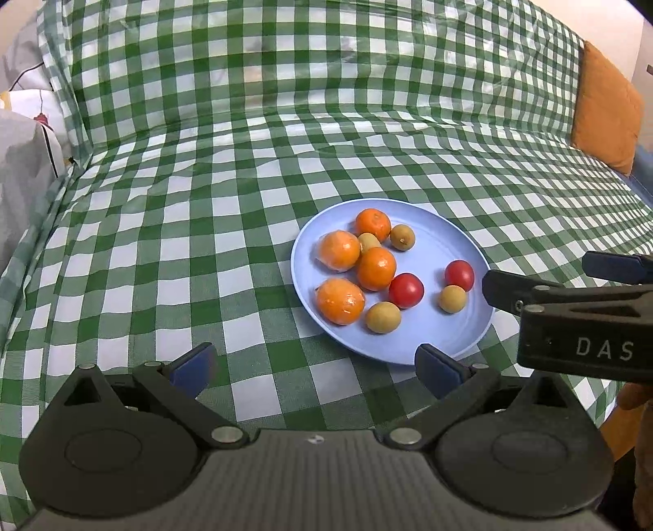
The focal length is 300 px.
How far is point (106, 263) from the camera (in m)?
0.267
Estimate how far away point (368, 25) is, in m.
0.436
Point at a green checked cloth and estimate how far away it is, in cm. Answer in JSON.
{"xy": [216, 124], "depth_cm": 47.6}
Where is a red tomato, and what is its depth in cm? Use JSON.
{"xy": [407, 288], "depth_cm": 25.0}
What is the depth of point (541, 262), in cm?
32.4
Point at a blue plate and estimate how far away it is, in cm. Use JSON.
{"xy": [440, 244], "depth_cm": 31.5}
